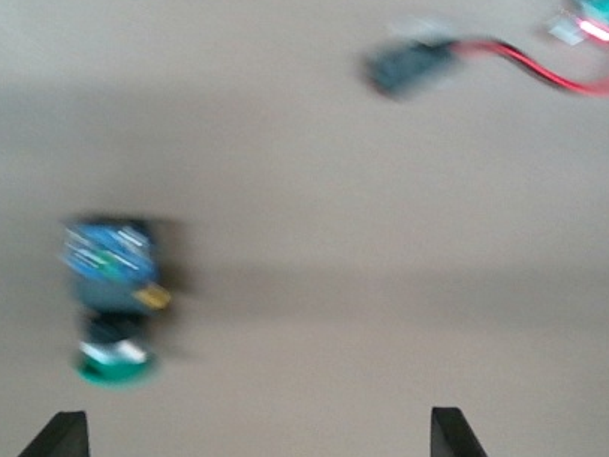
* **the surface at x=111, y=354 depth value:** 275 millimeters
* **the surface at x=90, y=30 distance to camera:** 261 millimeters
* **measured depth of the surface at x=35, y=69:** 266 millimeters
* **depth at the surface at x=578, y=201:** 282 millimeters
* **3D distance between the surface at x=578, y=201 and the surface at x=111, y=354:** 236 millimeters
